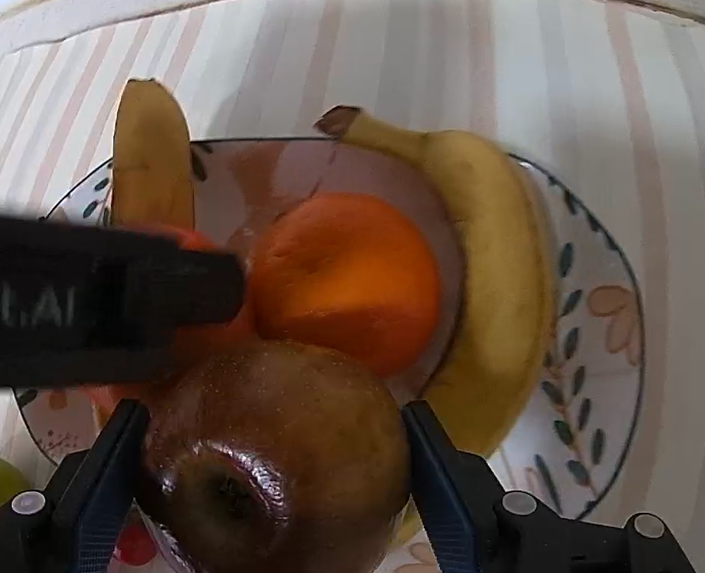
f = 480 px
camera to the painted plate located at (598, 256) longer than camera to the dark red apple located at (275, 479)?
yes
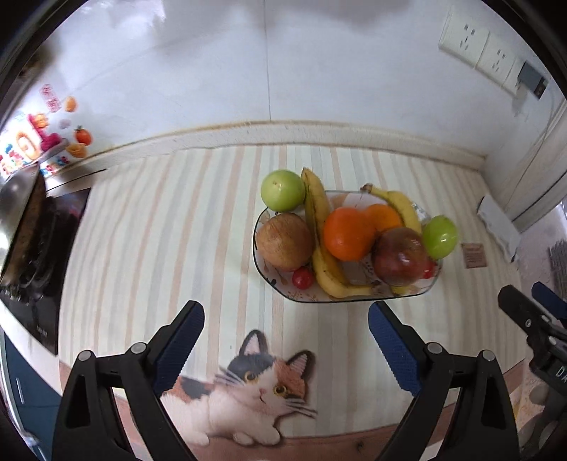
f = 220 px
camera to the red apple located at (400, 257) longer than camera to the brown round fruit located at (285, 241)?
no
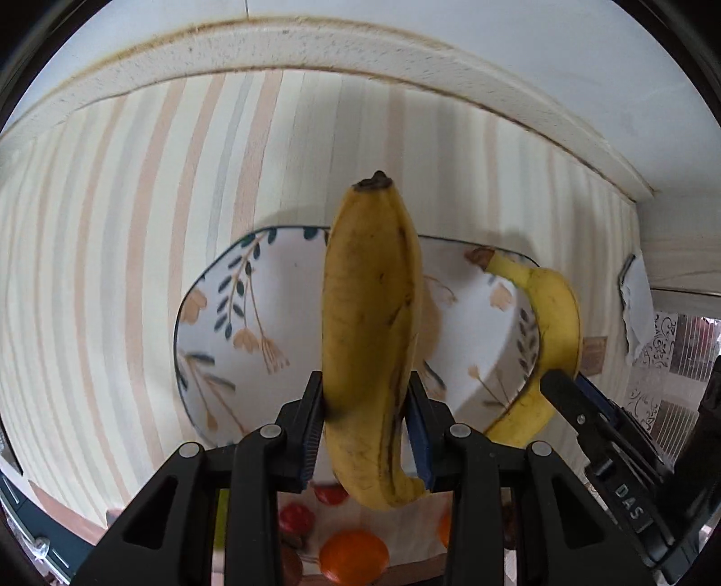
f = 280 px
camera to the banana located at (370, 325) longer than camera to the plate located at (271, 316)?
no
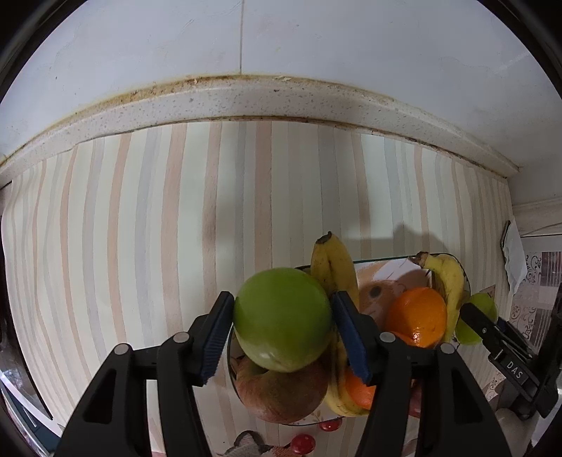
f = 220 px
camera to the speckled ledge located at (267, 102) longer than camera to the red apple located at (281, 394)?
yes
